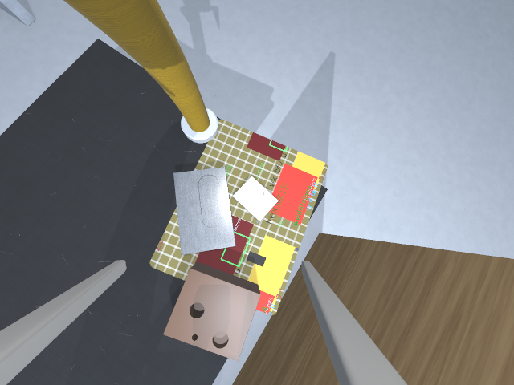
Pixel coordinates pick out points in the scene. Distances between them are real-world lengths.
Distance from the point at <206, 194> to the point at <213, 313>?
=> 24.4 cm
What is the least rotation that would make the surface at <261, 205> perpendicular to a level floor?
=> 90 degrees
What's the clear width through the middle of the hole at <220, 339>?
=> 3.0 cm
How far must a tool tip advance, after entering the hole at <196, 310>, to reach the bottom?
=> 3.2 cm
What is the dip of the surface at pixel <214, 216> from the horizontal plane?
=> 0 degrees
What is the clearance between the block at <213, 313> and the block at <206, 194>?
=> 2.3 cm
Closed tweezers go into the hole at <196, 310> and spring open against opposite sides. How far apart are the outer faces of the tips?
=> 2.8 cm
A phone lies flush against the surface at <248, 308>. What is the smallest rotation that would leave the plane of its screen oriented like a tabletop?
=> 0 degrees
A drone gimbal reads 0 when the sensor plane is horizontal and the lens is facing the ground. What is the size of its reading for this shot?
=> 10 degrees
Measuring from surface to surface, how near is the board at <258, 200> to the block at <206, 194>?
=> 0.8 cm
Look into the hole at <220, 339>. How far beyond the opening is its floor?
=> 1.3 cm
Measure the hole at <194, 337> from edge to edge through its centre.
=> 1.1 cm
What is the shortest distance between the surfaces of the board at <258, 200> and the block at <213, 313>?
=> 13.6 cm
